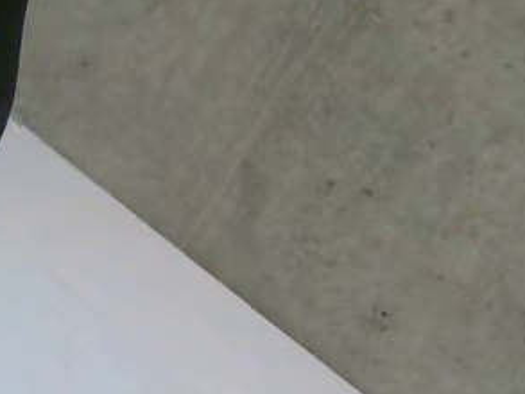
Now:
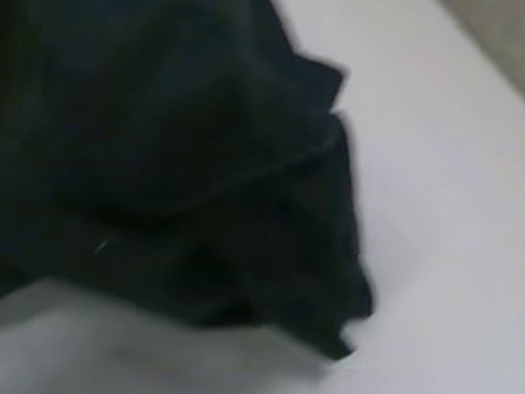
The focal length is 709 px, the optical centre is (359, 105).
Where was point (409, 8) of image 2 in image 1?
[203, 313]
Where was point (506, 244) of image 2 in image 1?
out of view
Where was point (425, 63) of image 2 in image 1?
[226, 376]
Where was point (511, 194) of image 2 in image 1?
out of view
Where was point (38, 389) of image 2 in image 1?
out of view
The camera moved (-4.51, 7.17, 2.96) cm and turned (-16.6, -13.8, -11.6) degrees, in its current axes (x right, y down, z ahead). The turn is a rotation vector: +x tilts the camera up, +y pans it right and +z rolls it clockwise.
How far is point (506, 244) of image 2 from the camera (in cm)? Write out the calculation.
Match in image 1: out of view, so can't triangulate
Depth ≈ 48.9 cm
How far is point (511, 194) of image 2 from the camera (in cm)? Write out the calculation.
Match in image 1: out of view, so can't triangulate
Depth ≈ 54.5 cm
